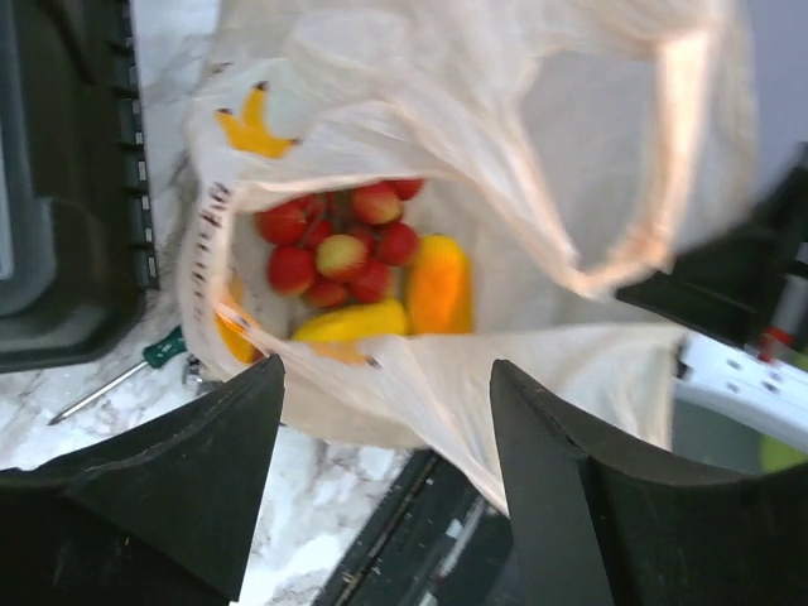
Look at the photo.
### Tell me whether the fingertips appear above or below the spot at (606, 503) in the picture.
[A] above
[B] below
A

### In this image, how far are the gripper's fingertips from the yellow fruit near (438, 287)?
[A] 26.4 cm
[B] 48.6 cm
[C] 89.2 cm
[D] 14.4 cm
A

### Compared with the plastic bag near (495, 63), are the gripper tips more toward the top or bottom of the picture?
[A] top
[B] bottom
B

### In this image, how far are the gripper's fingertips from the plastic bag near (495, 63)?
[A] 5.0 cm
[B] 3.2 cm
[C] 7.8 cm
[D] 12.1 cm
D

